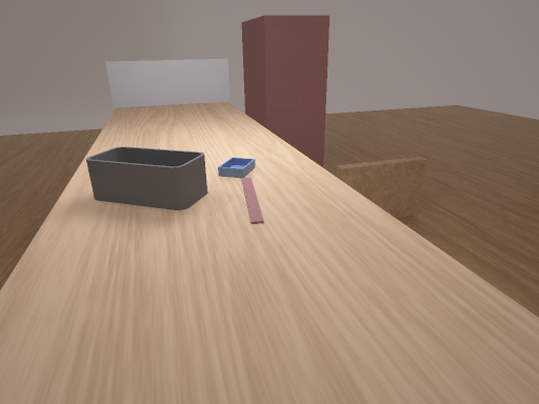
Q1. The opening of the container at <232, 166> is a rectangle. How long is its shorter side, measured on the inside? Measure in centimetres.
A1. approximately 4.8cm

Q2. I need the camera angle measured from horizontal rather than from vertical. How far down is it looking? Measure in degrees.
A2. approximately 23 deg

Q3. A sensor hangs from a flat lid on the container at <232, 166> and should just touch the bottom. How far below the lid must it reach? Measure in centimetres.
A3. approximately 1.6cm

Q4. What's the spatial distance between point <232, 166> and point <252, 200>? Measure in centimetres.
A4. approximately 20.3cm

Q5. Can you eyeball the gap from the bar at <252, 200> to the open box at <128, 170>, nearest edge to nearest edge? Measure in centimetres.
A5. approximately 6.5cm

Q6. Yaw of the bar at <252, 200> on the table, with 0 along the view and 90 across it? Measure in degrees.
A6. approximately 8 deg

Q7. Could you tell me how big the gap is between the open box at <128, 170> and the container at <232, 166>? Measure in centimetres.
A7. approximately 8.1cm

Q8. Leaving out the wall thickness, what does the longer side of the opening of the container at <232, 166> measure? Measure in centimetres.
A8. approximately 6.9cm

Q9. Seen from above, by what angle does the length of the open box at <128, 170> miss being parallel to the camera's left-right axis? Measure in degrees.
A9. approximately 18 deg

